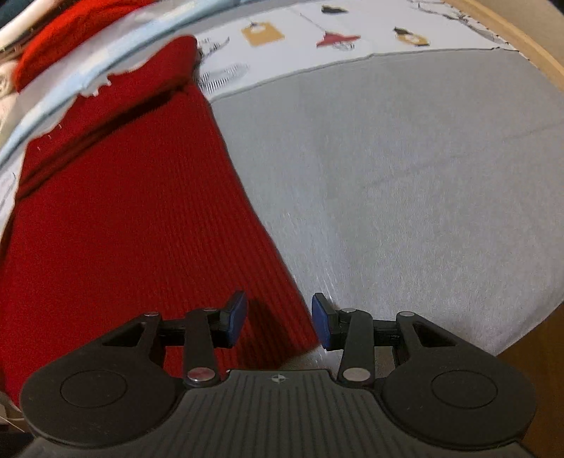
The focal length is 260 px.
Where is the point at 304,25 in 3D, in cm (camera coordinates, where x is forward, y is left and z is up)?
(37.8, -4.2, 40.4)

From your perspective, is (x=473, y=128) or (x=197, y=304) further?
(x=473, y=128)

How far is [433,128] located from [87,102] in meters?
0.63

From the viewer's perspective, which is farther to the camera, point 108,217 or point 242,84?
point 242,84

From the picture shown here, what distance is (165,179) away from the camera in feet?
0.86

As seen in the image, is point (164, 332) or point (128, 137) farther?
point (128, 137)

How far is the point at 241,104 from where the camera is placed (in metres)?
0.30

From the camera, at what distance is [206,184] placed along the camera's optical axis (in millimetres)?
253

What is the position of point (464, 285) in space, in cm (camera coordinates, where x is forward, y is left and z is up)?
(17.7, -15.0, -3.9)

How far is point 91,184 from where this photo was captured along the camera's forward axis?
288 millimetres

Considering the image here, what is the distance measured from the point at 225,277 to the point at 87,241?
0.625ft

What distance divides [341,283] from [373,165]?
117 mm

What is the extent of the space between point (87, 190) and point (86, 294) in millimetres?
151

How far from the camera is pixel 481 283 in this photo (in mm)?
174

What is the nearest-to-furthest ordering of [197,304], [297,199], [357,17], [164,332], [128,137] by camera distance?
[164,332] → [197,304] → [297,199] → [128,137] → [357,17]

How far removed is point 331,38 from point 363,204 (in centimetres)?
32.9

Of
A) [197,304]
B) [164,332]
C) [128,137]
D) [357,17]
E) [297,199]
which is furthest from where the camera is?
[357,17]

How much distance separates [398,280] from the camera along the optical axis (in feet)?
0.62

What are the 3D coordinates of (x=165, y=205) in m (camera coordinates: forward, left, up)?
(0.250, 0.119, 0.034)

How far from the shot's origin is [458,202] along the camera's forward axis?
204 millimetres

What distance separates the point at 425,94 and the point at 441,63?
114 mm

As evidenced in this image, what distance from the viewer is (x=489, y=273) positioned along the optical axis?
17.5cm

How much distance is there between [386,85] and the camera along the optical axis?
0.28 meters
